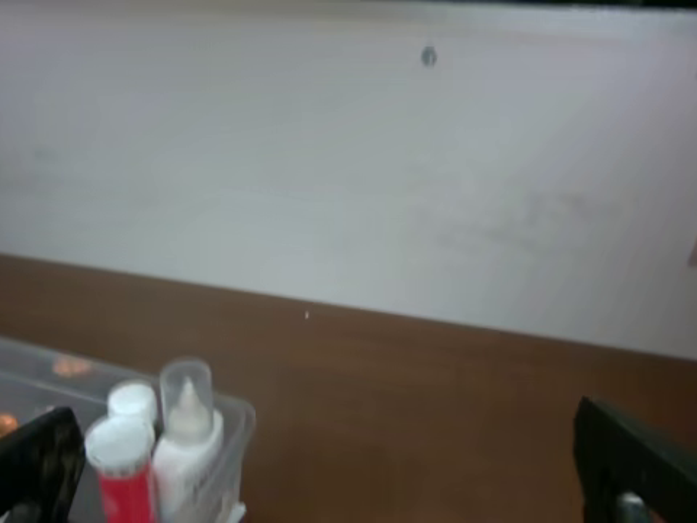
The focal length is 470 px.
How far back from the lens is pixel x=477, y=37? 53.7 cm
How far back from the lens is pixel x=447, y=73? 55.6 cm
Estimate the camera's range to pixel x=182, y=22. 56.4 cm
